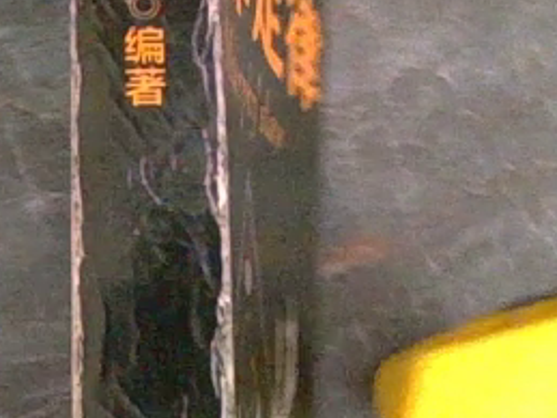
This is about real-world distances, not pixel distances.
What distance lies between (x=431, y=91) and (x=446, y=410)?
0.086 metres

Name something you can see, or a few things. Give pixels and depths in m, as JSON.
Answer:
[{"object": "black book", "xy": [153, 238], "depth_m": 0.065}]

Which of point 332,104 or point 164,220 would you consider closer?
point 164,220

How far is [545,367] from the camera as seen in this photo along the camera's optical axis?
7.66 inches

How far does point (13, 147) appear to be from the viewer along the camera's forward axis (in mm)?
185

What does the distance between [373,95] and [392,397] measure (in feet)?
0.256

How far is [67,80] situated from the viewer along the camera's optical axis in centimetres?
19.2

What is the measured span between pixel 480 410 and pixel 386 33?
0.328 ft

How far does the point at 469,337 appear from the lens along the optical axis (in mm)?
204

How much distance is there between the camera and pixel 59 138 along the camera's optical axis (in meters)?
0.190

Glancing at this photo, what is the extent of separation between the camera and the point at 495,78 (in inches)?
9.76

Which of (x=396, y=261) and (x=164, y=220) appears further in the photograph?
(x=396, y=261)

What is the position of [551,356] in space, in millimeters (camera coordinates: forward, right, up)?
(194, 59, -32)

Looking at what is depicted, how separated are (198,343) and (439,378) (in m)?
0.147

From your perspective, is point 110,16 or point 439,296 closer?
point 110,16

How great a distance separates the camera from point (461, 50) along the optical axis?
0.244 metres

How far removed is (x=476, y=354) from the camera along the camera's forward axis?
0.199 metres

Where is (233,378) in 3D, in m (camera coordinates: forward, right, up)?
(0.065, -0.004, -0.013)
